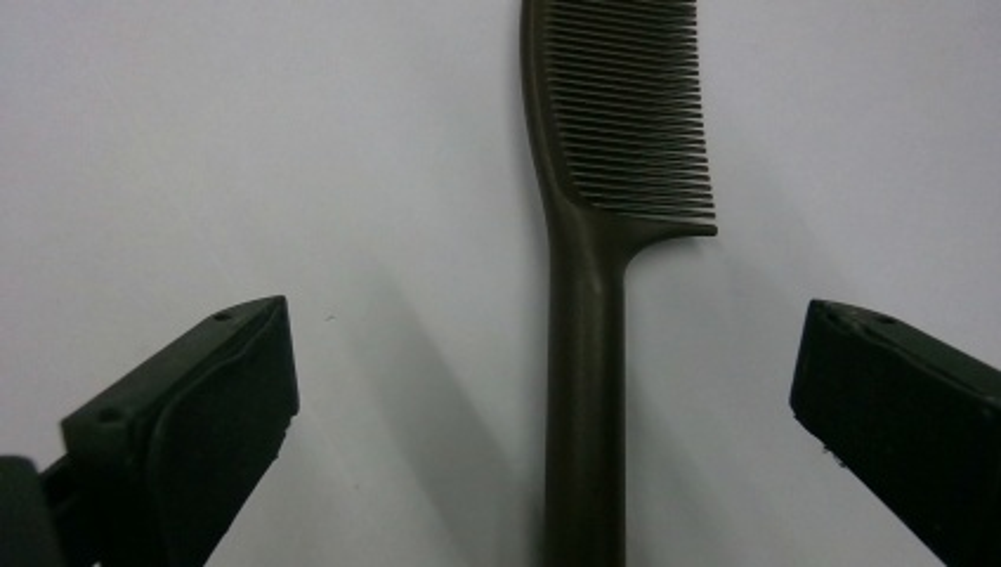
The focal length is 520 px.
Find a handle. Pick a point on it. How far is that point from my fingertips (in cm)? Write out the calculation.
Where the fingertips would meet: at (540, 312), depth: about 11.2 cm
Handle: at (586, 421), depth: about 12.0 cm
Ahead = object depth - fingertip depth = 12.0 - 11.2 = 0.8 cm
Right of the fingertips: about 1.2 cm
Down from the fingertips: about 2.6 cm
Straight-line distance = sqrt(ahead^2 + right^2 + down^2) = sqrt(0.8^2 + 1.2^2 + 2.6^2) = 3.0 cm
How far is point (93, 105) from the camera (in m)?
0.14
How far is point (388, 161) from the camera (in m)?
0.14
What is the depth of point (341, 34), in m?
0.14
